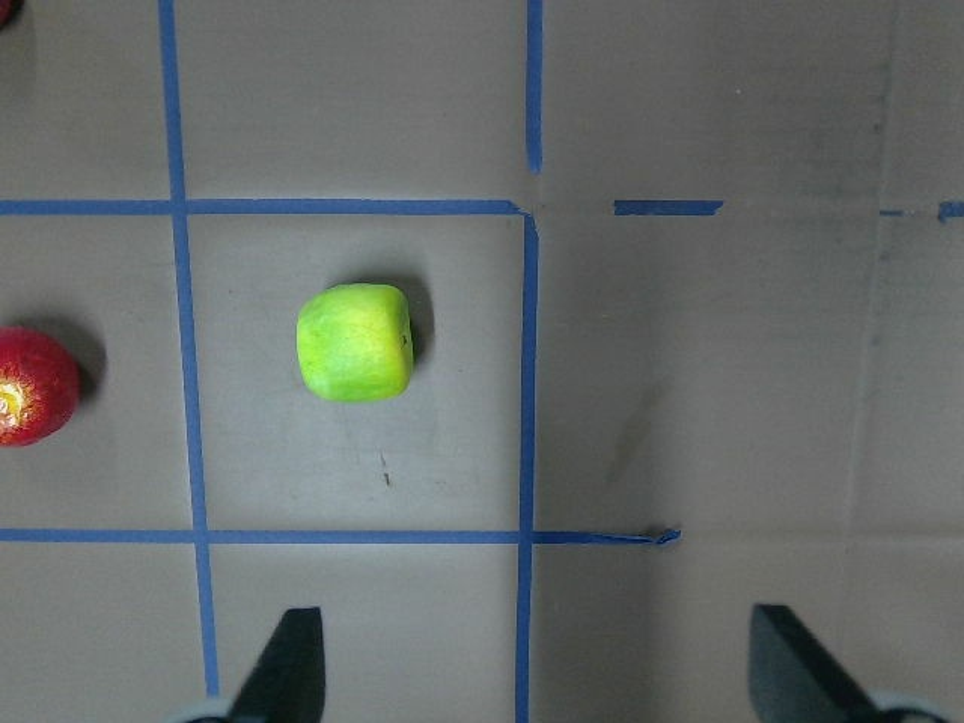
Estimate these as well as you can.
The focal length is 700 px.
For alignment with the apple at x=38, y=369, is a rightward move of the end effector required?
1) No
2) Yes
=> 1)
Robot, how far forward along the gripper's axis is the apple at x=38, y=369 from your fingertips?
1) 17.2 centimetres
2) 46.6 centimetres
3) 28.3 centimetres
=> 3)
